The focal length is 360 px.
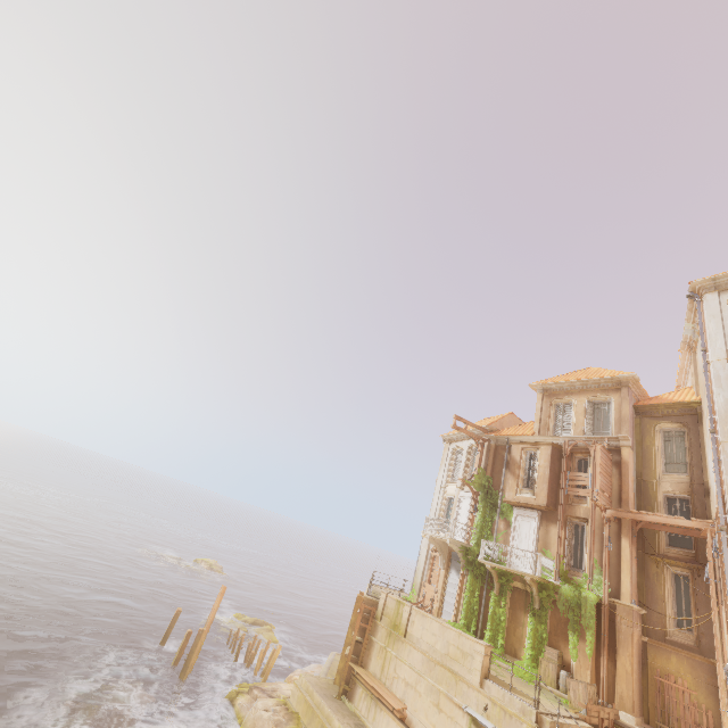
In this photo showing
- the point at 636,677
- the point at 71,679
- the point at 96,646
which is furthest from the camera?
the point at 96,646

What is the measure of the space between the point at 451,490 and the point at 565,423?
400 inches

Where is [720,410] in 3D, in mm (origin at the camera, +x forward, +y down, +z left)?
(15328, 1940, -15017)

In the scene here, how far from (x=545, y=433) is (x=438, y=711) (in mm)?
16157

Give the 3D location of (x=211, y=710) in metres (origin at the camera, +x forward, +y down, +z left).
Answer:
(22.53, 21.44, 9.47)

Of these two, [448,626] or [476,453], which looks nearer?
[448,626]

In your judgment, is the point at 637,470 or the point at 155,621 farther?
the point at 155,621

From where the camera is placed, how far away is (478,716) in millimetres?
14344

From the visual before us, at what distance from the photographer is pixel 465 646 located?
1653cm

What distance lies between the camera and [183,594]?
4319cm

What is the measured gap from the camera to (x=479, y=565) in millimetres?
22734

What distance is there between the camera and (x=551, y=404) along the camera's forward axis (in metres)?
25.2

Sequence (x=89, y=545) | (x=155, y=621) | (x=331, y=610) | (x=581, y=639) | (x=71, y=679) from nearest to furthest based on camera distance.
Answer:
1. (x=581, y=639)
2. (x=71, y=679)
3. (x=155, y=621)
4. (x=89, y=545)
5. (x=331, y=610)

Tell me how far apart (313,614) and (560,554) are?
4733 centimetres

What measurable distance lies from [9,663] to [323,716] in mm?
17947

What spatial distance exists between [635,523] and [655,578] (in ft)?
9.03

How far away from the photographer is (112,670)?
910 inches

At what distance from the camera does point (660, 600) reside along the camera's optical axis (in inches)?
704

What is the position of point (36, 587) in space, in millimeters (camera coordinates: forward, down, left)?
(31391, 19276, 28203)

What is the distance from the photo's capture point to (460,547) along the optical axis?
77.4 feet

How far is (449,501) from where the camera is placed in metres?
29.0

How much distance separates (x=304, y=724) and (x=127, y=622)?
20230 millimetres

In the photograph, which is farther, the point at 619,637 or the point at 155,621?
the point at 155,621
